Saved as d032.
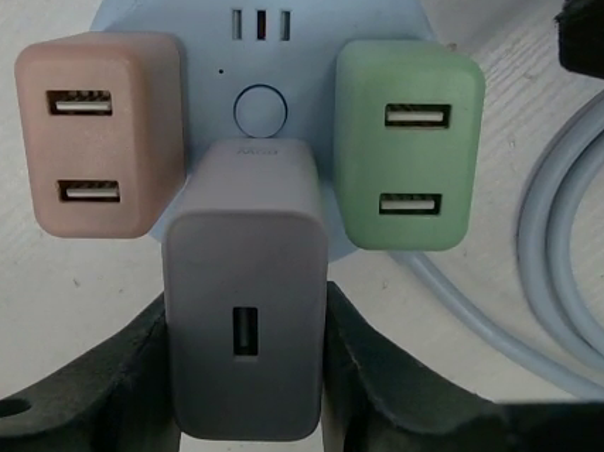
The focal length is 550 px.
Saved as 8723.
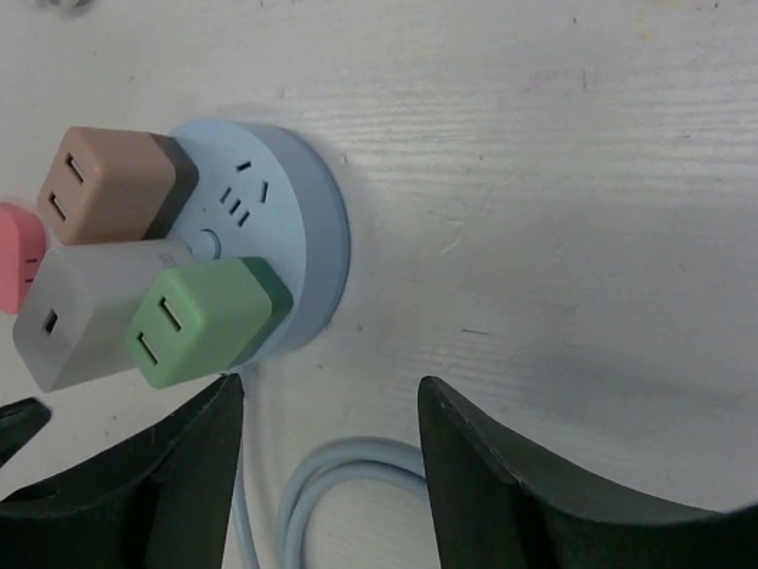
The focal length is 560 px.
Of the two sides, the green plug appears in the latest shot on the left.
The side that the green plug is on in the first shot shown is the right.
